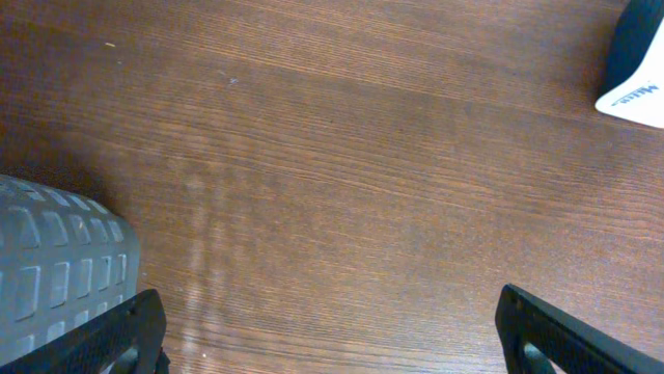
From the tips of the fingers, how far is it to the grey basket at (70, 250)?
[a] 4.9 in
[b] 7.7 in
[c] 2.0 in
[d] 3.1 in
b
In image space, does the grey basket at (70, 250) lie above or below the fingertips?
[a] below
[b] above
b
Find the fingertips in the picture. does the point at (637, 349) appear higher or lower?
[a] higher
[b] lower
b
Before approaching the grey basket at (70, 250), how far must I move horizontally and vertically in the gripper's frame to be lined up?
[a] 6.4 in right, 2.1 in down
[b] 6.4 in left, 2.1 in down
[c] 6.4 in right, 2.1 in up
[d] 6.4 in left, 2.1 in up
b
